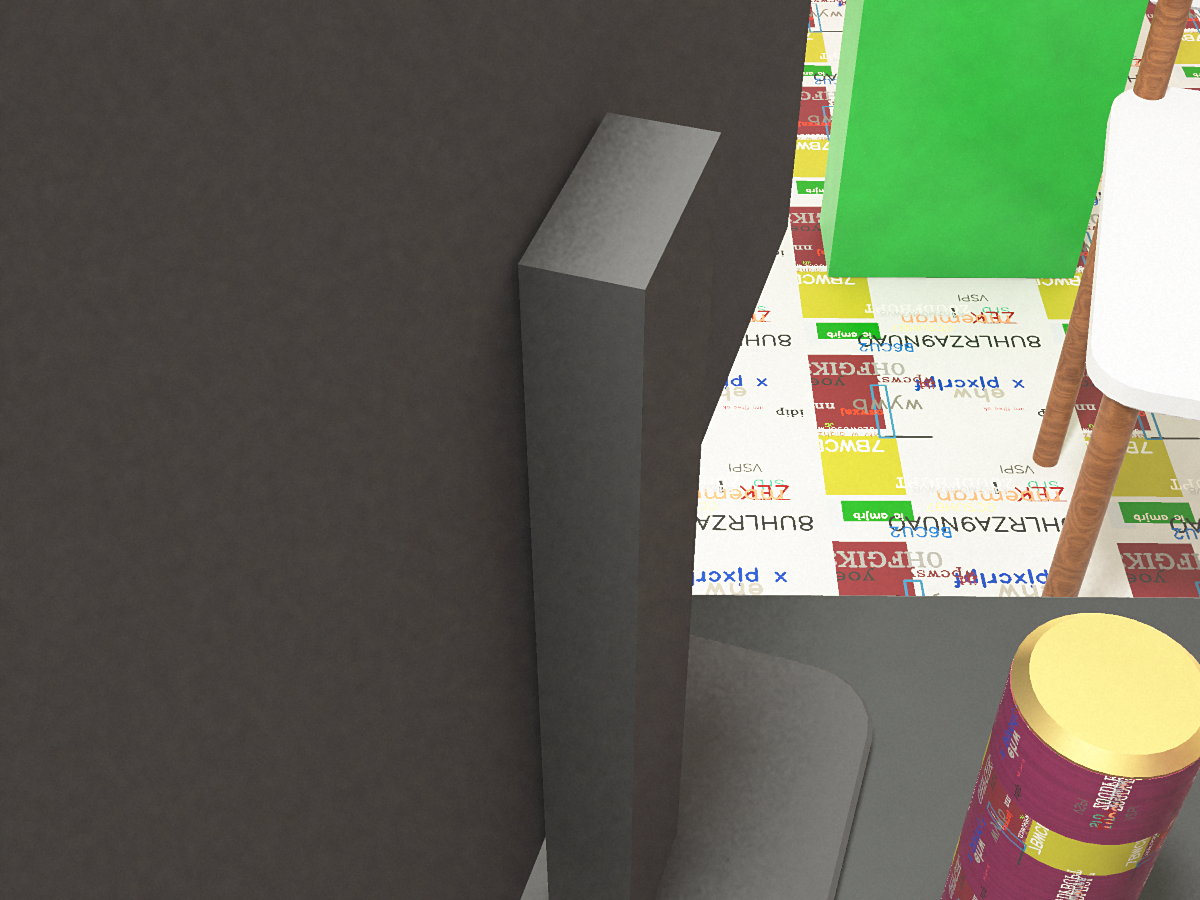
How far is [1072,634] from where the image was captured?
414mm

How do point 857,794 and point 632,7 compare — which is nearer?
point 632,7

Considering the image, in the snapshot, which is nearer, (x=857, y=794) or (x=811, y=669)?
(x=857, y=794)

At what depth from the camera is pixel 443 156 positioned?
24.6 centimetres

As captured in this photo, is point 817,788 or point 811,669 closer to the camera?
point 817,788

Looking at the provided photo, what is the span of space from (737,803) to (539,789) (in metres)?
0.123

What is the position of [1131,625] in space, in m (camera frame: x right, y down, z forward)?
(0.143, 0.047, 0.416)

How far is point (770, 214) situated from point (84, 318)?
455mm

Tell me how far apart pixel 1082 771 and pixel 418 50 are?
0.857 ft

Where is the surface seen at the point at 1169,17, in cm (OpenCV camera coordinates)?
(48.2, -36.6, 131.1)

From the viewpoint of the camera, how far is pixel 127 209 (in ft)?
0.531

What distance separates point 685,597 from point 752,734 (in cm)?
14.0

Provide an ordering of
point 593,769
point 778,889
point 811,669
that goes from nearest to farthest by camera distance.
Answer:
point 593,769
point 778,889
point 811,669

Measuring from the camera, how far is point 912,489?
5.463ft

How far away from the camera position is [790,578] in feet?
5.169

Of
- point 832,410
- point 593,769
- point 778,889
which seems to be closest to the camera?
point 593,769

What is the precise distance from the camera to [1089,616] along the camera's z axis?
16.46 inches

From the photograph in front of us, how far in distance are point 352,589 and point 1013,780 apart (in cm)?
23.3

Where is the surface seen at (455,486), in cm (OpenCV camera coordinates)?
(-2.7, 0.7, 28.9)

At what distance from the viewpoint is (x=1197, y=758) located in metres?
0.390

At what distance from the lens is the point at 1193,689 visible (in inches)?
15.77

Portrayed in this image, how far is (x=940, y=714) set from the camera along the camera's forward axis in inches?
21.96

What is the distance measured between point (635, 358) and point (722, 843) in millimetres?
259
